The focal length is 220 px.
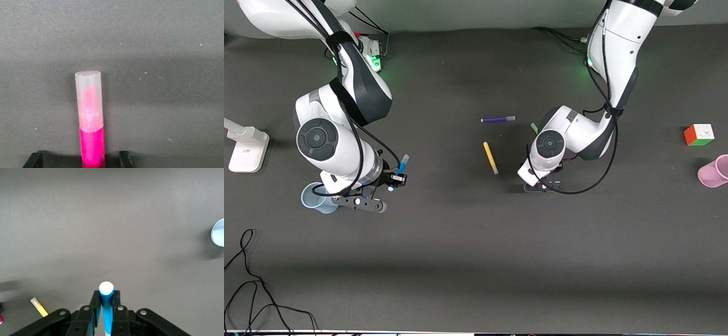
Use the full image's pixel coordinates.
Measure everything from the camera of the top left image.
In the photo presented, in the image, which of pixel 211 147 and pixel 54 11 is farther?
pixel 211 147

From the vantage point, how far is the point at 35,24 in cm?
13.1

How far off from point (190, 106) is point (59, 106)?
0.08 metres

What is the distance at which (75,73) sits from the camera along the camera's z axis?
13.6cm

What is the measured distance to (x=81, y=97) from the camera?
136mm

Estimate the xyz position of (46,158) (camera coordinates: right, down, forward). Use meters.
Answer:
(-0.047, 0.053, 0.155)

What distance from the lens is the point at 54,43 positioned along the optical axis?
134 mm

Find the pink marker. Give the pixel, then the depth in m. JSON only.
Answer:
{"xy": [93, 138], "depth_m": 0.138}

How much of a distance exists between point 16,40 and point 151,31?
8.2cm

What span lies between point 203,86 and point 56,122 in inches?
3.84

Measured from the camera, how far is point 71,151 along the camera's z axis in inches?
6.03

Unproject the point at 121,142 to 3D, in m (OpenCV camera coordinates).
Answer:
(0.006, 0.040, 0.151)

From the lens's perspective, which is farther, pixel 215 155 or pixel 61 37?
pixel 215 155

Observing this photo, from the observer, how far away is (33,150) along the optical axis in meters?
0.15

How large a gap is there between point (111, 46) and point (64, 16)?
33 mm

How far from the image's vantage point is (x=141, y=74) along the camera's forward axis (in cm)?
13.9

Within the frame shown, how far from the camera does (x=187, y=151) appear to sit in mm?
153
